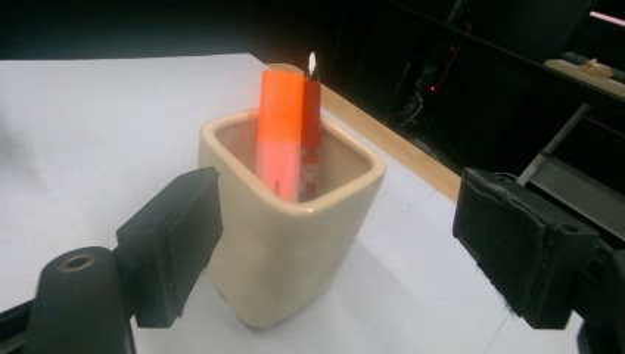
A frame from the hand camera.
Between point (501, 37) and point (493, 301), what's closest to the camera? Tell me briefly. Point (493, 301).
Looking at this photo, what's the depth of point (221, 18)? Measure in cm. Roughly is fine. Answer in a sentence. I'd say 114 centimeters.
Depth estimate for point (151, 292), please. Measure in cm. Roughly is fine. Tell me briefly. Close to 7 centimeters.
